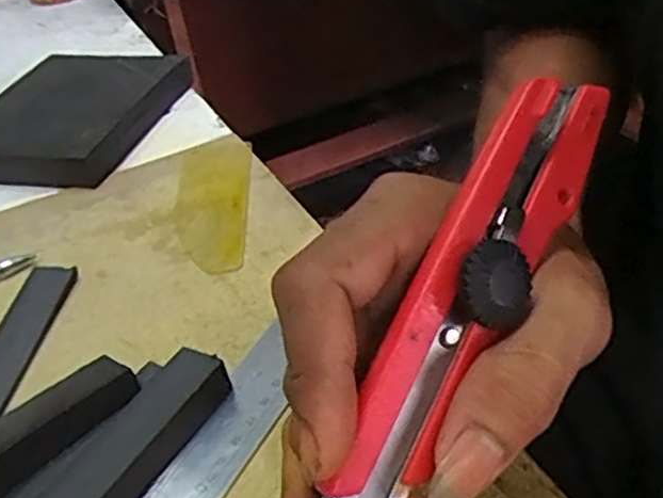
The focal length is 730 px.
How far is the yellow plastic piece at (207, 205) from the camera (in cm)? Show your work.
Opposite edges: (220, 139), (209, 275)
True size ≈ 7.7 cm
Size in the image = √((220 - 209)² + (275 - 139)²) = 136 px
Depth = focal length × true size / size in the image = 730 × 7.7 / 136 = 41.3 cm
